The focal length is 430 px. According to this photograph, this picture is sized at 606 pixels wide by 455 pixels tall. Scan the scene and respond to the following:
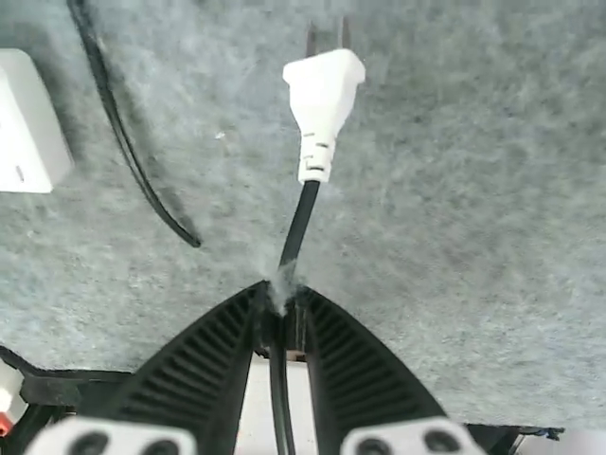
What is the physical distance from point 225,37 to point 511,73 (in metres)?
0.100

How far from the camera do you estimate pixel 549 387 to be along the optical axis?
0.257 m

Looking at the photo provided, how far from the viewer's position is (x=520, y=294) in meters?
0.213

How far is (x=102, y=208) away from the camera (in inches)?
7.52

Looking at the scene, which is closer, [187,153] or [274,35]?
[274,35]

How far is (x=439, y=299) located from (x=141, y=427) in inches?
6.71

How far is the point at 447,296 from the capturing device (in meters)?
0.215

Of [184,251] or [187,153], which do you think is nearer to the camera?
[187,153]

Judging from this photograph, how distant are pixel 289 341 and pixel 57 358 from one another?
20.6 centimetres

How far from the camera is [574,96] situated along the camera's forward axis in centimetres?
15.5

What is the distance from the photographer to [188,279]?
21.5 cm

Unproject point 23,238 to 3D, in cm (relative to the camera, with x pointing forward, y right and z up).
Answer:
(20.3, -13.7, -0.5)

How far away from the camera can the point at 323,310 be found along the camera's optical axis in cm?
11.7

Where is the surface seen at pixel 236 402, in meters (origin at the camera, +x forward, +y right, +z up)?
(0.096, -0.017, -0.039)

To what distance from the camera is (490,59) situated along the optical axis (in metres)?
0.148

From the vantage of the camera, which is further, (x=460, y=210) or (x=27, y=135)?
(x=460, y=210)

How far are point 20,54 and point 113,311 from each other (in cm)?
13.4
